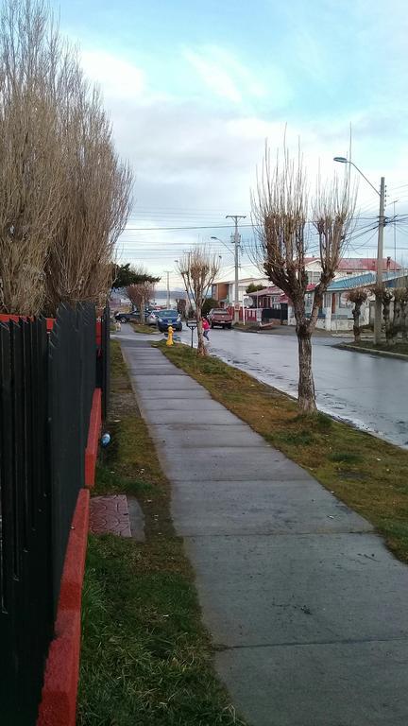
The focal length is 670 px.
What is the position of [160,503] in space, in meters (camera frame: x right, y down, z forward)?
(-0.39, 1.25, 5.93)

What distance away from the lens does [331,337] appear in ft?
150

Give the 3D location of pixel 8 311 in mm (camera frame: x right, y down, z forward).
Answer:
(-2735, -722, 9336)

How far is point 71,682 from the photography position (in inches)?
99.1

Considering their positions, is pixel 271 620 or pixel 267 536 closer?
pixel 271 620

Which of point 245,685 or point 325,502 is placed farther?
point 325,502

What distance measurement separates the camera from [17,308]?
30.8ft

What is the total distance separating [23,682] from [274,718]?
1267mm

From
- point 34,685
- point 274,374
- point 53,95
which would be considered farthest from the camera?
point 274,374

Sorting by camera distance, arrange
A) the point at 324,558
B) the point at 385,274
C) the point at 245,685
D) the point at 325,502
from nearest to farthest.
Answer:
the point at 245,685, the point at 324,558, the point at 325,502, the point at 385,274

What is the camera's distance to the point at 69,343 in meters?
4.32

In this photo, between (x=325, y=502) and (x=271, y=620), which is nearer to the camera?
(x=271, y=620)

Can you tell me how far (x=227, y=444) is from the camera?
8516 millimetres

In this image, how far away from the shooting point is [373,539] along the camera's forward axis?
16.8 feet

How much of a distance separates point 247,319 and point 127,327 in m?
23.7

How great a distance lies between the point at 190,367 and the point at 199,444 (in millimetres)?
10802

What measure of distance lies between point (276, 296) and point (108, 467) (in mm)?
70202

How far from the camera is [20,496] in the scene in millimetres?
2217

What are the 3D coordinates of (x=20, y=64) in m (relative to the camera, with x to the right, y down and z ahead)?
(-2.58, -4.19, 9.37)

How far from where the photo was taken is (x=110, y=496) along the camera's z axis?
612 centimetres

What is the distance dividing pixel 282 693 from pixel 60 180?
27.3 feet

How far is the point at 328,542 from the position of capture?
504cm

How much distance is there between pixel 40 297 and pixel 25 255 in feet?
4.95
